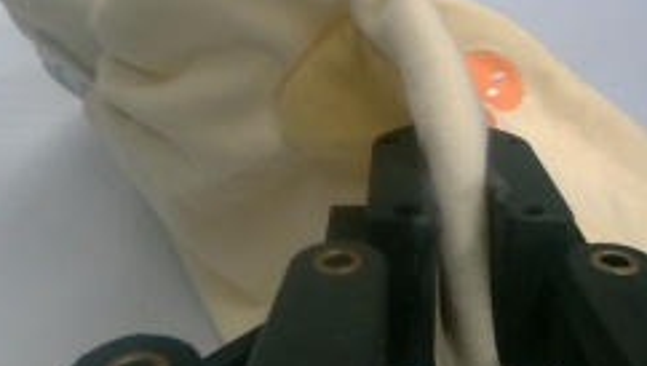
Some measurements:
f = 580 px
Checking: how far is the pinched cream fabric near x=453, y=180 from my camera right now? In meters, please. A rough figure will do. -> About 0.10 m
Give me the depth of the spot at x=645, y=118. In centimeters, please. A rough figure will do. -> About 28 cm
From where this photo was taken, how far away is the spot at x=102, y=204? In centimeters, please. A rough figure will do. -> About 19 cm
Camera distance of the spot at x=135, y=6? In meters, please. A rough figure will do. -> About 0.13 m
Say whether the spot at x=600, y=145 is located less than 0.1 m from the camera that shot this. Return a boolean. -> False
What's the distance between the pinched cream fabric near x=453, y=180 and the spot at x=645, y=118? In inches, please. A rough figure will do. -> About 9 in
